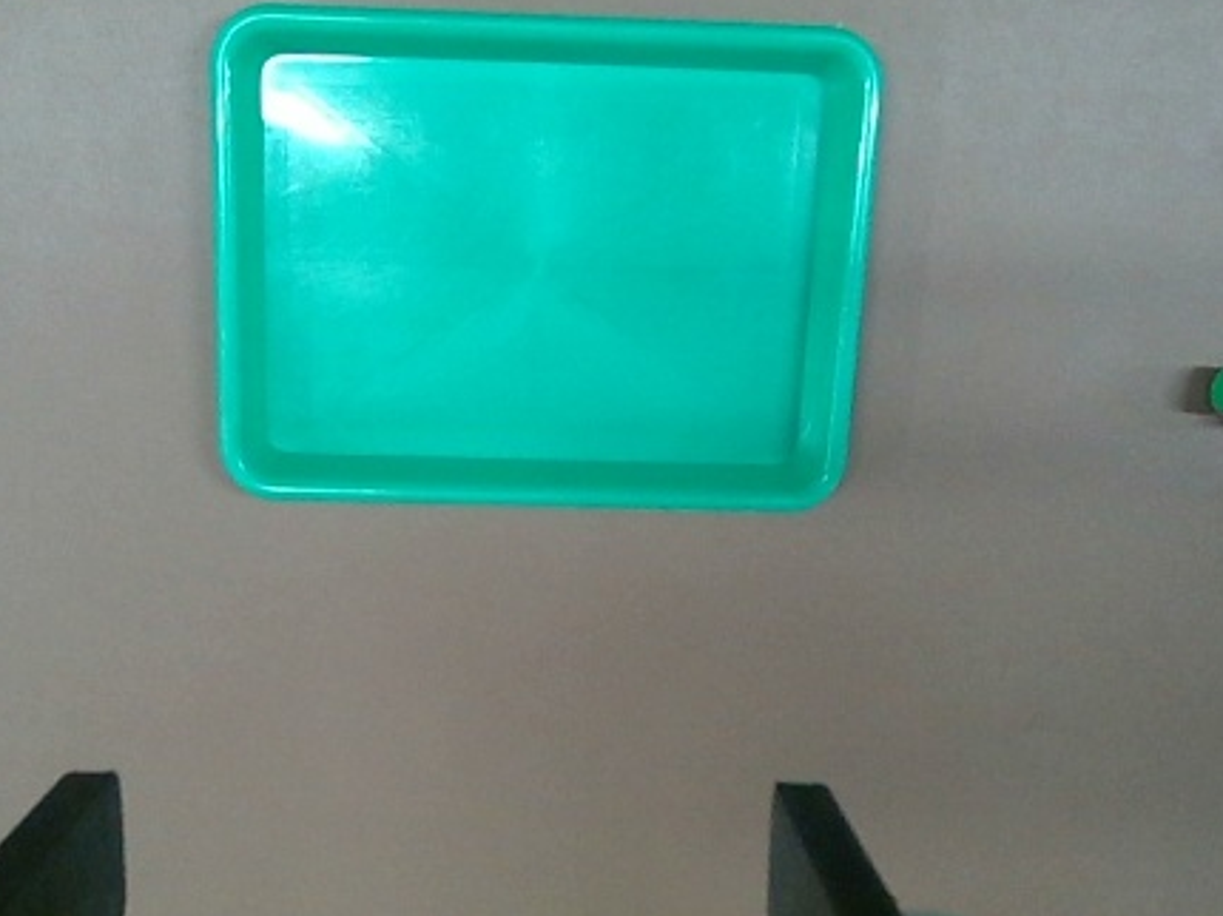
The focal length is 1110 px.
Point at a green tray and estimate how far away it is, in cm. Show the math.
Position in the image: (544, 260)
Endpoints: (219, 249), (862, 270)
Apparent size = √((862 − 219)² + (270 − 249)²) = 643 px
True size ≈ 33.5 cm
Distance from the camera = focal length × true size ÷ apparent size = 1110 × 33.5 ÷ 643 = 57.8 cm
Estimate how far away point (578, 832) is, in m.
0.670
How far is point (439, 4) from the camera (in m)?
0.561
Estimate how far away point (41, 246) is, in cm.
58.0
